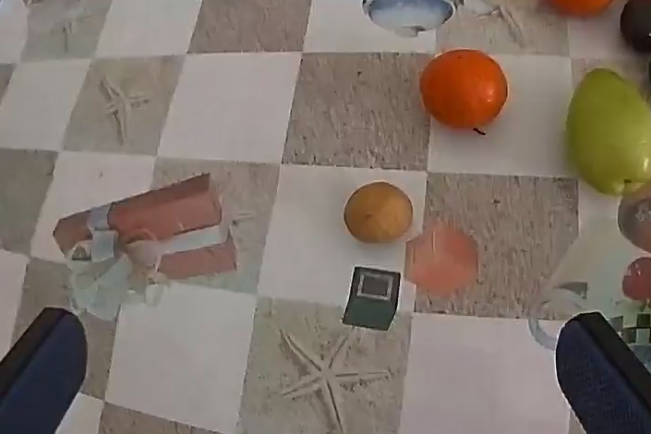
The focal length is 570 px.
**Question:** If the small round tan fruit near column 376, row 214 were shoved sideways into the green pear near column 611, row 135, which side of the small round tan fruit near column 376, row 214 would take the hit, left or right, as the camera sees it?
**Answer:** right

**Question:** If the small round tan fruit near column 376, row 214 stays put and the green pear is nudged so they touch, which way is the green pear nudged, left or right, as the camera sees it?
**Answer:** left

